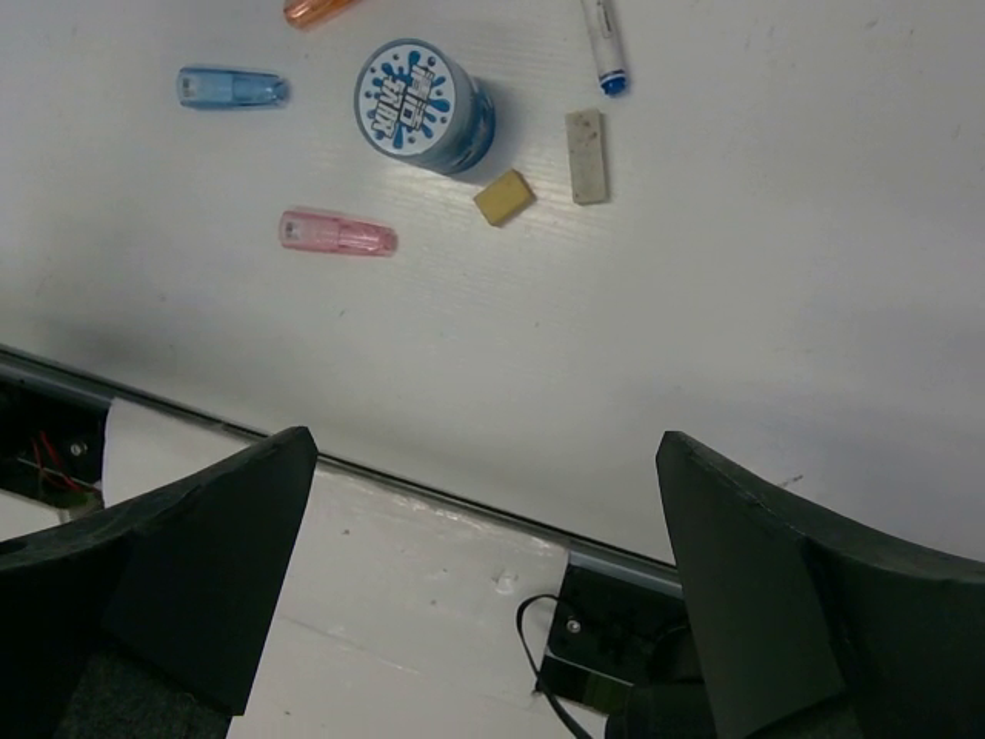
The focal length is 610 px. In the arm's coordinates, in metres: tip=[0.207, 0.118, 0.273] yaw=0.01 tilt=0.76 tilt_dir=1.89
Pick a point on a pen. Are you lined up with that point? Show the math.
Pen: pixel (607, 46)
Spot straight below the gripper: (611, 337)
Gap right in the image ≈ -0.004 m
Gap up in the image ≈ 0.172 m
Image right, in the arm's axes = (cos(yaw), sin(yaw)) = (cos(0.01), sin(0.01)) = (1.000, 0.010)
Image up, in the arm's axes = (-sin(yaw), cos(yaw)) = (-0.010, 1.000)
Move = gap right · image right + gap up · image up = -0.004 · (1.000, 0.010) + 0.172 · (-0.010, 1.000) = (-0.006, 0.172) m
Goal = tip + move = (0.207, 0.118) + (-0.006, 0.172) = (0.201, 0.290) m
Distance to move = √((-0.006)² + 0.172²) = 0.172 m
Lined up (within 0.02 m)? 0.172 ≥ 0.02, so no
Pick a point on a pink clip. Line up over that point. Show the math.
Pink clip: pixel (323, 231)
Spot straight below the gripper: (611, 337)
Gap right in the image ≈ -0.199 m
Gap up in the image ≈ 0.070 m
Image right, in the arm's axes = (cos(yaw), sin(yaw)) = (cos(0.01), sin(0.01)) = (1.000, 0.010)
Image up, in the arm's axes = (-sin(yaw), cos(yaw)) = (-0.010, 1.000)
Move = gap right · image right + gap up · image up = -0.199 · (1.000, 0.010) + 0.070 · (-0.010, 1.000) = (-0.200, 0.068) m
Goal = tip + move = (0.207, 0.118) + (-0.200, 0.068) = (0.007, 0.186) m
Distance to move = √((-0.200)² + 0.068²) = 0.211 m
Already lined up (within 0.02 m)? 0.211 ≥ 0.02, so no
